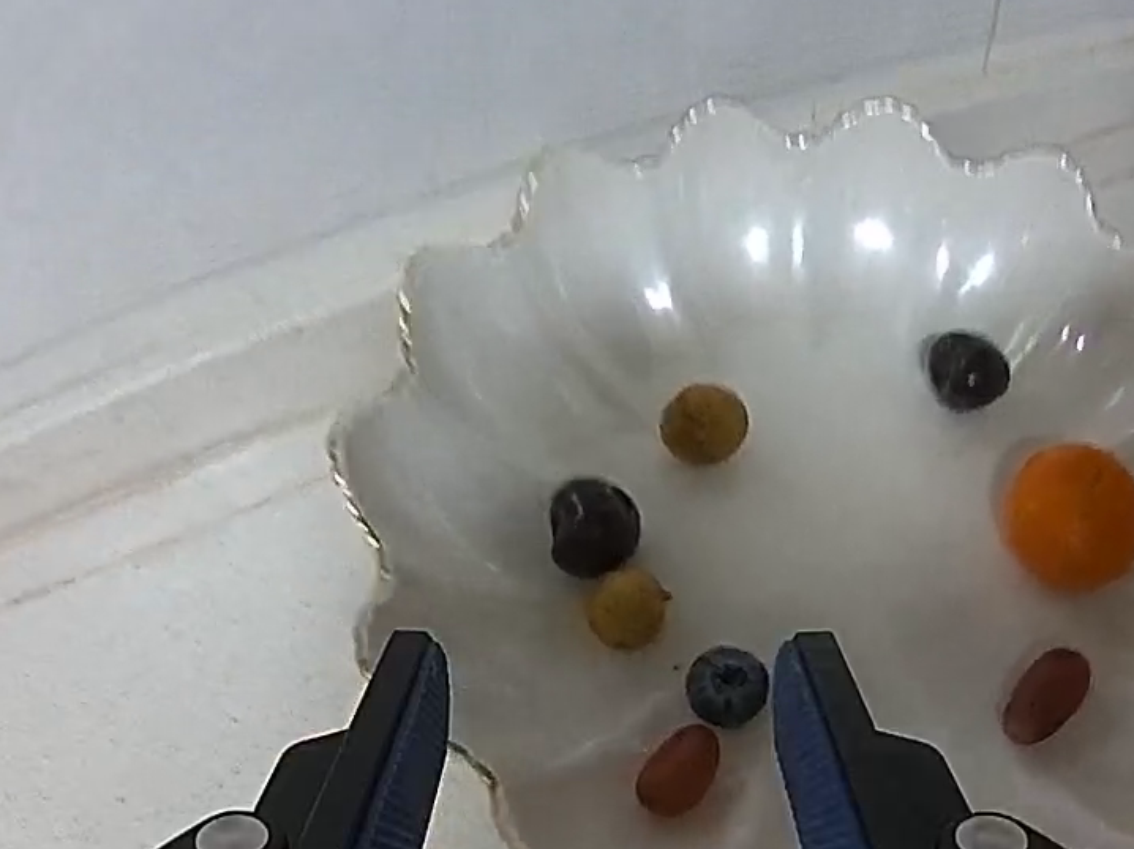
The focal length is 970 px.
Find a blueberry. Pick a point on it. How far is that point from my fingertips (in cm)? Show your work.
Where the fingertips would meet: pixel (609, 663), depth ≈ 13.1 cm
Blueberry: pixel (589, 510), depth ≈ 27.9 cm
Ahead = object depth − fingertip depth = 27.9 − 13.1 = 14.8 cm
Right of the fingertips ≈ -0.6 cm
Down from the fingertips ≈ -0.6 cm
Straight-line distance = √(ahead² + right² + down²) = √(14.8² + (-0.6)² + (-0.6)²) = 14.8 cm
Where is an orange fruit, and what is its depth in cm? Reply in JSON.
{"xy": [1073, 518], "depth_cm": 26.2}
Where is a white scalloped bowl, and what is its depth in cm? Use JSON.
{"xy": [757, 261], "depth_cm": 33.8}
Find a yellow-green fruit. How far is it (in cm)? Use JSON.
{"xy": [703, 425], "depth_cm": 30.0}
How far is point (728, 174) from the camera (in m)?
0.331
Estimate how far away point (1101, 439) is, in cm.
29.8
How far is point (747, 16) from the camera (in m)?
0.322
